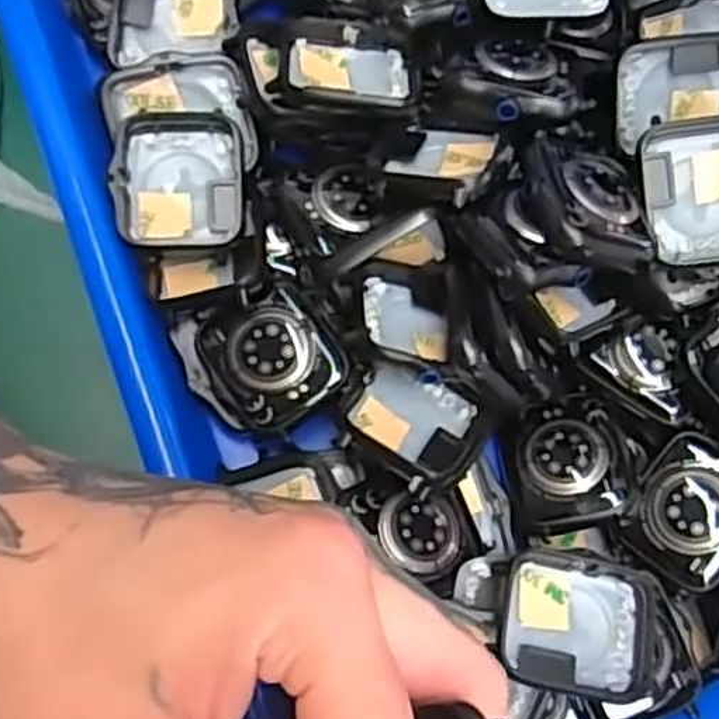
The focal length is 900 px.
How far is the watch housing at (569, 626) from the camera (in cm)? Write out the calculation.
Endpoints: (500, 626), (657, 626)
Physical size ≈ 4.4 cm
Size in the image = 657 - 500 = 157 px
Distance = focal length · physical size / size in the image = 900 · 4.4 / 157 = 25.2 cm
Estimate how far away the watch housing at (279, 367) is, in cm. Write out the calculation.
Endpoints: (215, 311), (300, 422)
Physical size ≈ 4.1 cm
Size in the image = √((300 - 215)² + (422 - 311)²) = 140 px
Distance = focal length · physical size / size in the image = 900 · 4.1 / 140 = 26.4 cm
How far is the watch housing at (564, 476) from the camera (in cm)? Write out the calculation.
Endpoints: (510, 489), (641, 454)
Physical size ≈ 4.1 cm
Size in the image = √((641 - 510)² + (489 - 454)²) = 136 px
Distance = focal length · physical size / size in the image = 900 · 4.1 / 136 = 27.1 cm
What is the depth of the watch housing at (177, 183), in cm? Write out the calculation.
Endpoints: (108, 183), (244, 183)
Physical size ≈ 4.1 cm
Size in the image = 244 - 108 = 136 px
Distance = focal length · physical size / size in the image = 900 · 4.1 / 136 = 27.1 cm
